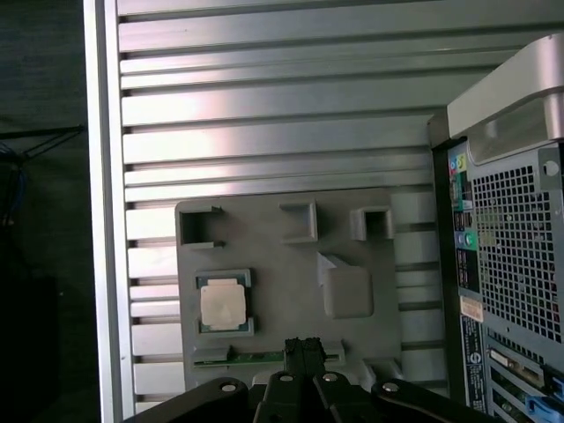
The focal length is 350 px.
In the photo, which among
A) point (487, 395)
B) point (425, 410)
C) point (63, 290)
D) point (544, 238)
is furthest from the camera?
point (63, 290)

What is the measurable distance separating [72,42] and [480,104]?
1.443 metres

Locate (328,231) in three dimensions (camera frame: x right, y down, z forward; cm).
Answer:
(4.8, 1.6, 35.1)

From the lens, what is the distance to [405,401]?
9.7cm

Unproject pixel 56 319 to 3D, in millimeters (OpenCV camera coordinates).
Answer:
(-769, 359, 1191)

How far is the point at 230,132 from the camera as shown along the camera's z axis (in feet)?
1.190

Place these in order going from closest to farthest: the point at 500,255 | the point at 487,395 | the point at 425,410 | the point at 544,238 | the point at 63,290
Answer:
the point at 425,410 < the point at 544,238 < the point at 500,255 < the point at 487,395 < the point at 63,290

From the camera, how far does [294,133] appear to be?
36.0cm

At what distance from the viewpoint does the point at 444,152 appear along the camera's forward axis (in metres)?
0.336

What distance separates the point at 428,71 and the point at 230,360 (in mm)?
350

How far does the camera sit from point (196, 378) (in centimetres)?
34.8

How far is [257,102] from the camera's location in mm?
362

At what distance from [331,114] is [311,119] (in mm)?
22

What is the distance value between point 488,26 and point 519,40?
0.111 ft

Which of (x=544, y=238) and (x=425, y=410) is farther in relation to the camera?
(x=544, y=238)

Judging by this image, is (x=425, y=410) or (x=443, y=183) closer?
(x=425, y=410)

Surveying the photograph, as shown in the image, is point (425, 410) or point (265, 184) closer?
point (425, 410)

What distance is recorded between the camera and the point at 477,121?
256 mm

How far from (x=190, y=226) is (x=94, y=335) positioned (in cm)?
109.1

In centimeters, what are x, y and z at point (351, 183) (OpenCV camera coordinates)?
(7.2, -3.2, 35.7)

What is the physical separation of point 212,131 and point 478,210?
0.260 metres

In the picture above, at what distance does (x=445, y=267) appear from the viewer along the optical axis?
33.4cm

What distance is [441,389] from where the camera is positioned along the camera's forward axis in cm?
34.8
